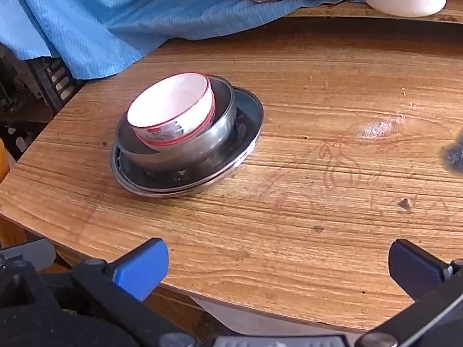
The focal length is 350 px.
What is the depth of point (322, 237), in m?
0.271
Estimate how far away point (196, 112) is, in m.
0.299
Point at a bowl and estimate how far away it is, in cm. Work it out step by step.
Pixel: (169, 113)
Edges: (133, 130), (212, 90)
Size in the image = sqrt((212 - 133)**2 + (130 - 90)**2) = 89 px
Physical size ~ 8.3 cm
Distance = focal length * physical size / size in the image = 350 * 8.3 / 89 = 32.6 cm
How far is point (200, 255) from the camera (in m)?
0.278
